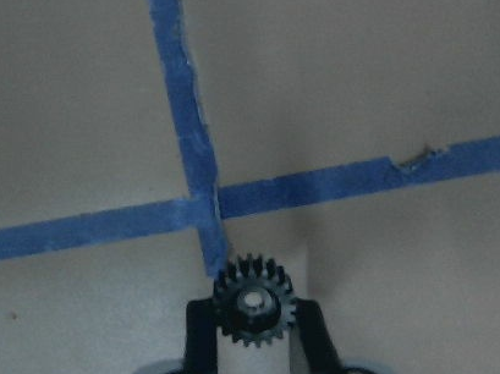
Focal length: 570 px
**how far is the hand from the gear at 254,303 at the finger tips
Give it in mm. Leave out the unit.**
13

